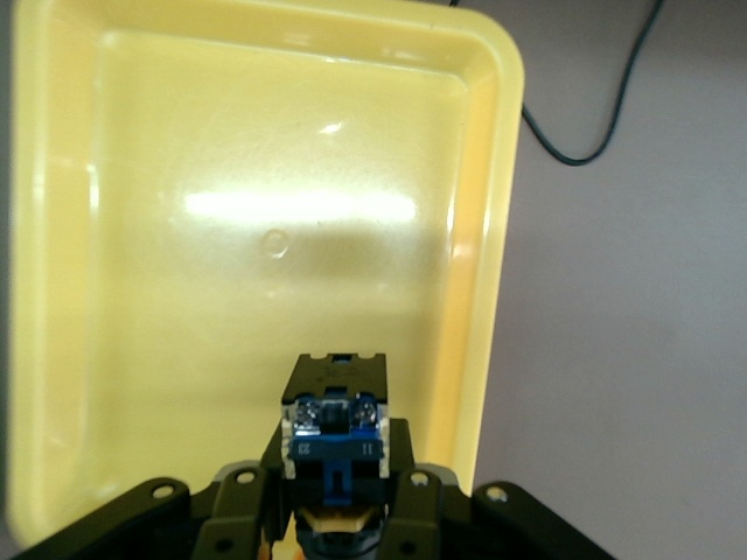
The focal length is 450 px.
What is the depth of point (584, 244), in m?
0.292
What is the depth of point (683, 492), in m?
0.321
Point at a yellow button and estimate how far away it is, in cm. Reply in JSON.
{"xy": [336, 434], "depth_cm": 11.8}
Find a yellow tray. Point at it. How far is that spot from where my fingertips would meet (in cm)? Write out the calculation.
Where the fingertips would meet: pixel (346, 446), depth ≈ 16.4 cm
Yellow tray: pixel (71, 291), depth ≈ 25.6 cm
Ahead = object depth - fingertip depth = 25.6 - 16.4 = 9.2 cm
Right of the fingertips ≈ -16.4 cm
Down from the fingertips ≈ -5.4 cm
Straight-line distance = sqrt(ahead^2 + right^2 + down^2) = sqrt(9.2^2 + (-16.4)^2 + (-5.4)^2) = 19.6 cm
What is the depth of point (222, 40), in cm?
25.5
